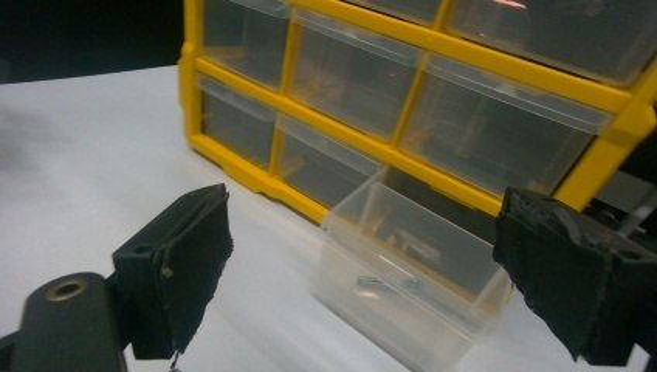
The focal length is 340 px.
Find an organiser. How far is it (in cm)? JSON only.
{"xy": [496, 130], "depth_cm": 23.5}
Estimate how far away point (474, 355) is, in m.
0.277
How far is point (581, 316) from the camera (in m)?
0.068
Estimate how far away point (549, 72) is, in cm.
20.3
